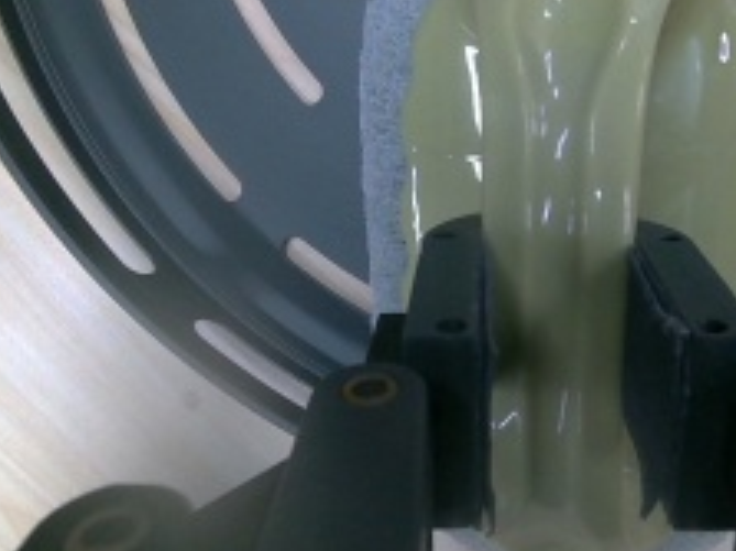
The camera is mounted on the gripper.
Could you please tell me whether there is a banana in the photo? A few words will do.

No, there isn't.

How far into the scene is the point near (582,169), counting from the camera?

Approximately 93 mm.

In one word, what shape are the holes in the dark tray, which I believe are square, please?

Slots

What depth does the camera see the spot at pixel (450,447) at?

I'd estimate 79 mm.

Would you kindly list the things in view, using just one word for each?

Gripper, tray, slots, table

